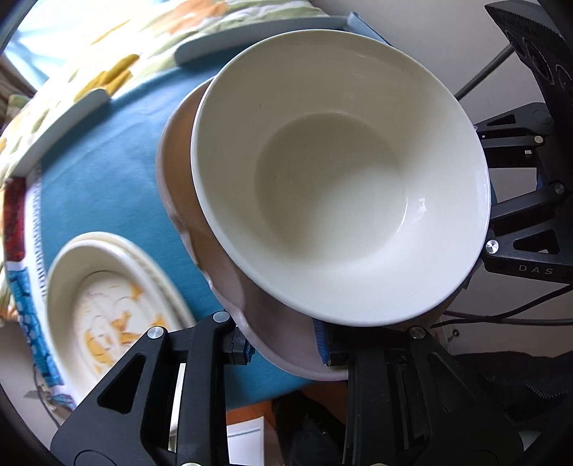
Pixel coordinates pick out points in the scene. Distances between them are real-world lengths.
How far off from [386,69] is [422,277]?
10.4 cm

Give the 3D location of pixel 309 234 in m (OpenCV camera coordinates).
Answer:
(0.012, 0.007, 0.113)

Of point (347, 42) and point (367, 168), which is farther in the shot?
point (367, 168)

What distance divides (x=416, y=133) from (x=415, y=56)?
0.661m

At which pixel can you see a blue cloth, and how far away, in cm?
(107, 172), 17.8 cm

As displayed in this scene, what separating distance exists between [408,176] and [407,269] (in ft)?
0.195

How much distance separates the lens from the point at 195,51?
213mm

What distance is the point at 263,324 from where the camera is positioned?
77 millimetres

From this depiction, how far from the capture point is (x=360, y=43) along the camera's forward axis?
80 millimetres

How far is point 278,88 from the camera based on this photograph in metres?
0.097

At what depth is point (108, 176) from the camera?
178mm

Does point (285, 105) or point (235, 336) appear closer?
point (235, 336)

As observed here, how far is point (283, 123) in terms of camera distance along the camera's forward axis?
0.381 feet

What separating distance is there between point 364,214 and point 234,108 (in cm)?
8.5

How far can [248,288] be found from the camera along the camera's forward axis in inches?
3.19

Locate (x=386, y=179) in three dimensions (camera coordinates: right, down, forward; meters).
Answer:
(0.059, -0.024, 0.120)

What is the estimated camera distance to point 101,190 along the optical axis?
17.3 centimetres

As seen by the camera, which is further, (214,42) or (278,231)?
(214,42)
